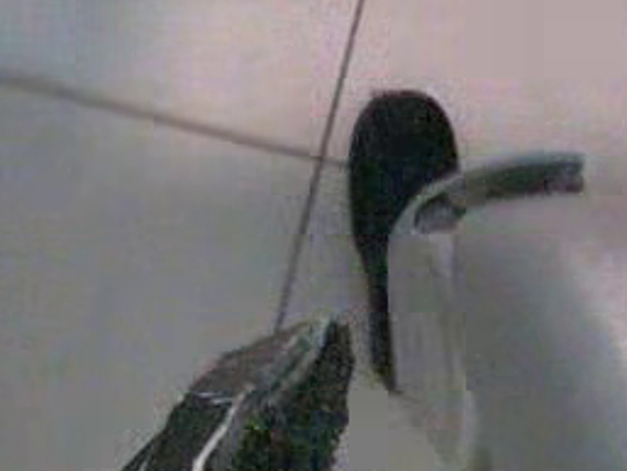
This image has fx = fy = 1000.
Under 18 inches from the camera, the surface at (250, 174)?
no

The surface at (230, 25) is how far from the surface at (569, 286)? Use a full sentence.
The surface at (569, 286) and the surface at (230, 25) sit about 18.1 inches from each other.

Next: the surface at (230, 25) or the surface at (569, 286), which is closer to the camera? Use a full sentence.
Between the surface at (230, 25) and the surface at (569, 286), the one more in the foreground is the surface at (569, 286).

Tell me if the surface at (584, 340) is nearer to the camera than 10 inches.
yes

